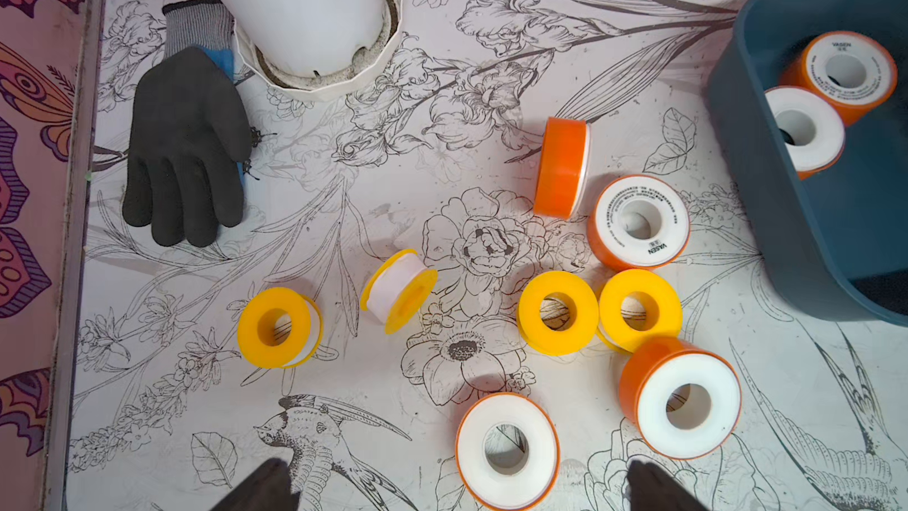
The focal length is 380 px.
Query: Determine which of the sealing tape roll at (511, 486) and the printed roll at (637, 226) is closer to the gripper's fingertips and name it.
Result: The sealing tape roll
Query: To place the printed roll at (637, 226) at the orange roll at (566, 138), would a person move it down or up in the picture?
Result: Up
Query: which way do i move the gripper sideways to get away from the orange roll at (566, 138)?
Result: Left
